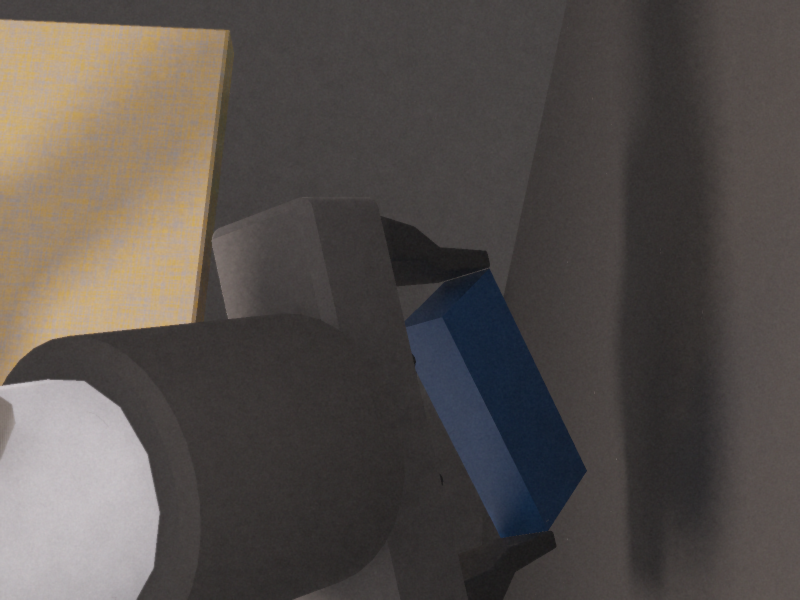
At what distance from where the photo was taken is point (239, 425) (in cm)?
28.2

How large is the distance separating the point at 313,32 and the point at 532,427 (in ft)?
3.875

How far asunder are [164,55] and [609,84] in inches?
12.41

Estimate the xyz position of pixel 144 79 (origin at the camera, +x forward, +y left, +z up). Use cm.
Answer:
(77.5, 15.0, 13.0)

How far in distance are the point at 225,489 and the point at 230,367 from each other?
1.22 inches

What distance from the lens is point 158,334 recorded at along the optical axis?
295 millimetres

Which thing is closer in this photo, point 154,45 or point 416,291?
point 154,45

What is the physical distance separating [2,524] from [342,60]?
132.3 centimetres

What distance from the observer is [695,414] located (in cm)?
37.1

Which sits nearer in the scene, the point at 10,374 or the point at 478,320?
the point at 10,374

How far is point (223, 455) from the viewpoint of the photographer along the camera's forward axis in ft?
0.901

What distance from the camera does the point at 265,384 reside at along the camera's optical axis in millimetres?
295

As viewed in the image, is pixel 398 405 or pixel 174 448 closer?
pixel 174 448

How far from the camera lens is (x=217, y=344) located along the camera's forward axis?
298mm

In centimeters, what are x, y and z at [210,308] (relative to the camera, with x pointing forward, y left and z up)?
(140.4, 20.2, -0.9)

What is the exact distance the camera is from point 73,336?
287 millimetres

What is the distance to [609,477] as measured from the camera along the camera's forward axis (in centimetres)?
52.0

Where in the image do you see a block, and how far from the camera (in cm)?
(494,404), 40.7 cm
